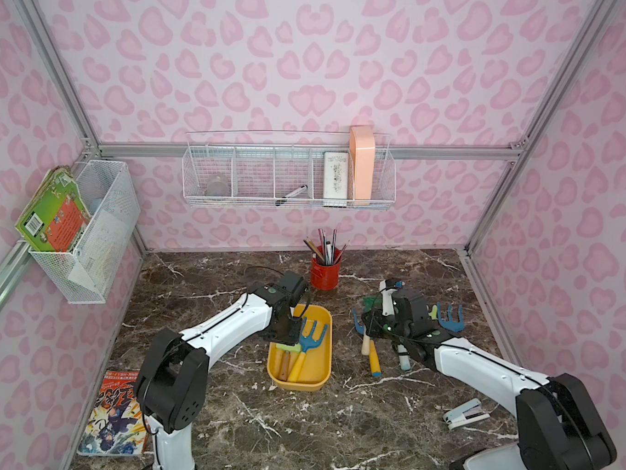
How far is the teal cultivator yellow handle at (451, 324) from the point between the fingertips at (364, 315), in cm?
31.7
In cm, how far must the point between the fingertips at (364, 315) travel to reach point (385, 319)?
11.4
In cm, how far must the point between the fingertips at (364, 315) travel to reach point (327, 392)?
22.4
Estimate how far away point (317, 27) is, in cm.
77.7
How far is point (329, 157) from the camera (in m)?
0.94
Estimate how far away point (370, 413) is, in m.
0.87
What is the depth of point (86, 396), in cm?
94.9
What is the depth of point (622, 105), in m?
0.72
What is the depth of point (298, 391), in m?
0.91
